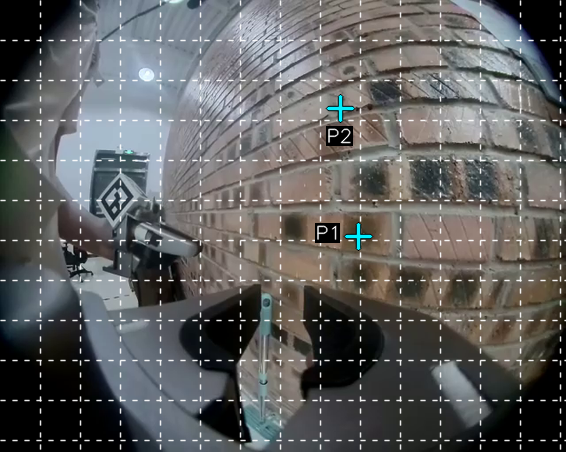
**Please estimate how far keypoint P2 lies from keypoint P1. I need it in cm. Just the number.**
17.7

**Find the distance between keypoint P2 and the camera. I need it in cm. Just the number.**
14.5

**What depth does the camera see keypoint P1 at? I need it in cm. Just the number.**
14.8

